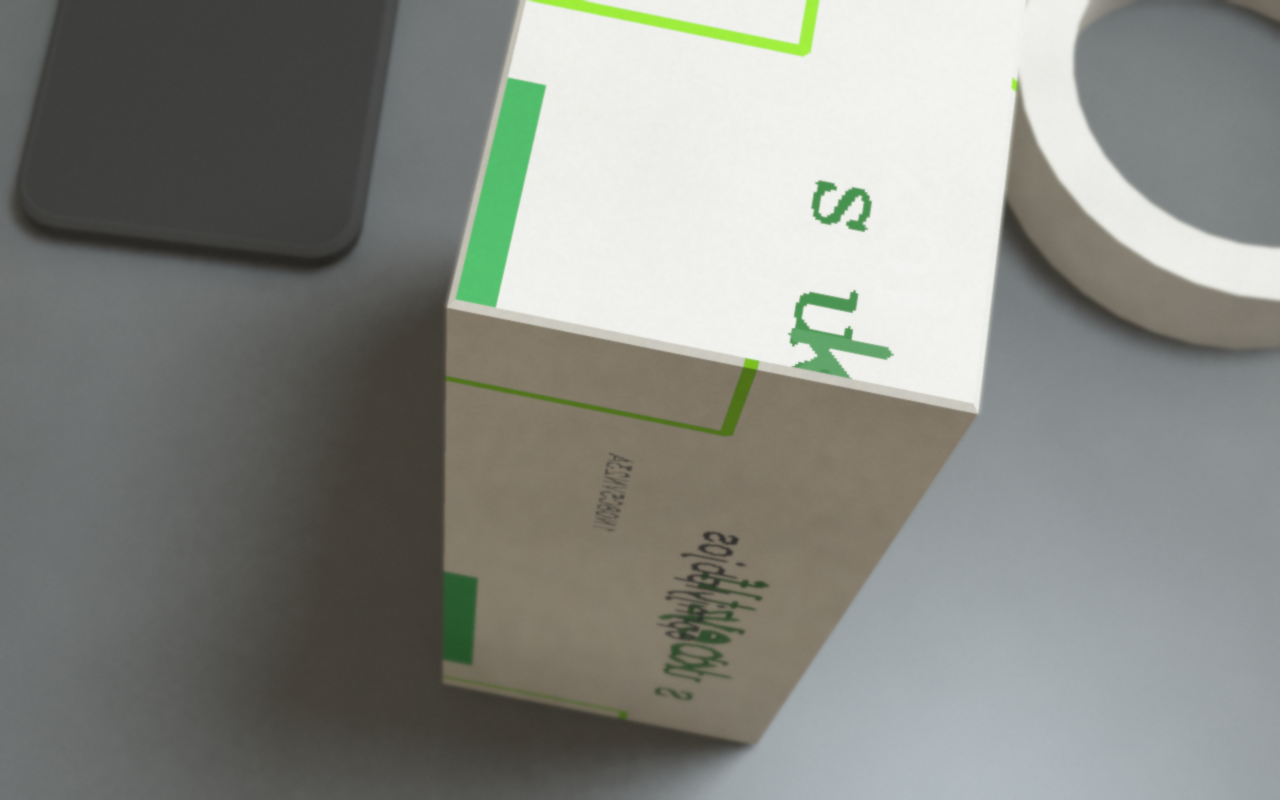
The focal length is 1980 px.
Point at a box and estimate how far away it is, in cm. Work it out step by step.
Pixel: (712, 337)
Endpoints: (447, 320), (981, 383)
Apparent span = √((981 − 447)² + (383 − 320)²) = 538 px
True span ≈ 6.0 cm
Distance from the camera = focal length × true span / apparent span = 1980 × 6.0 / 538 = 22.1 cm
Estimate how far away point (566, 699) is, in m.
0.367
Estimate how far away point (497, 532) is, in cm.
28.6
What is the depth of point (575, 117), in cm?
22.9
